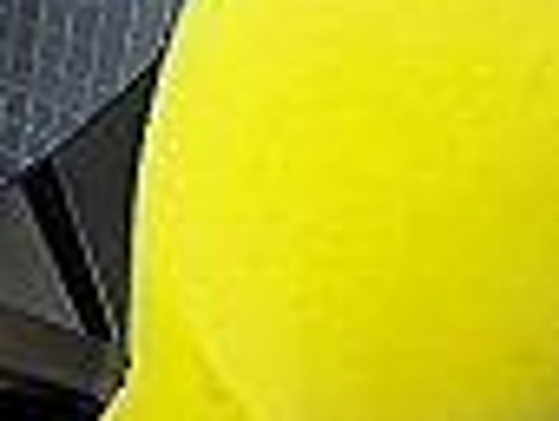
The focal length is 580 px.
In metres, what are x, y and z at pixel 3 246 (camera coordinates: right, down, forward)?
(-0.274, 0.036, 0.555)

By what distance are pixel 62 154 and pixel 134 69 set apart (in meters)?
0.26

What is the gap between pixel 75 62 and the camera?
0.82 meters

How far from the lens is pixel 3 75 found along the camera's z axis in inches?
34.76

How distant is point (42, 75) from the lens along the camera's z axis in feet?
2.79

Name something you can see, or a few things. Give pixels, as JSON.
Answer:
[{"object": "yellow sponge", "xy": [450, 207]}]

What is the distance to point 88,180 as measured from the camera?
1.810 feet

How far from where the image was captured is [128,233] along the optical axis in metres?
0.53

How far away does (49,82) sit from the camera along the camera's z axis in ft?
2.78

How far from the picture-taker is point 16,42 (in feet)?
2.81

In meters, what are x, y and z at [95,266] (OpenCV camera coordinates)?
(-0.181, 0.055, 0.554)

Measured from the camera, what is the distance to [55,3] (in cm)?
81.3
